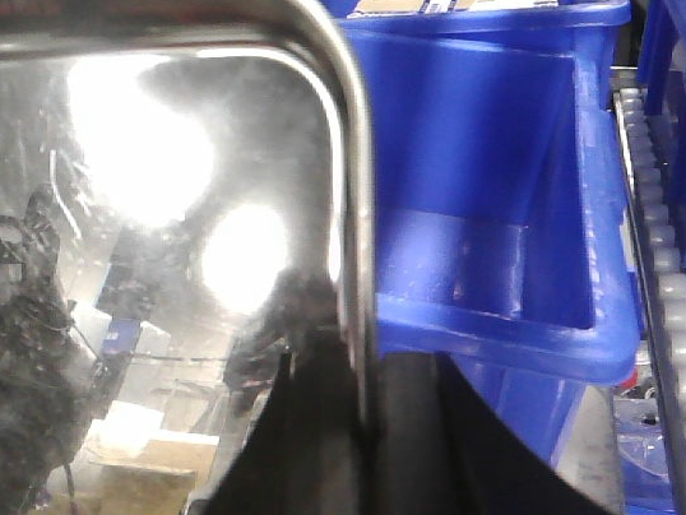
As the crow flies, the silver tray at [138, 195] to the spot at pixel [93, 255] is 0.020 metres.
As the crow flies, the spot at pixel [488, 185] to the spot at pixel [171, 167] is 0.500 metres.
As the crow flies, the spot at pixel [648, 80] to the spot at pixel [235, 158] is 0.744 metres.
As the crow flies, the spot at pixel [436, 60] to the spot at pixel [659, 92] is 0.325 metres.
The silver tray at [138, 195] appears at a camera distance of 0.161 metres.
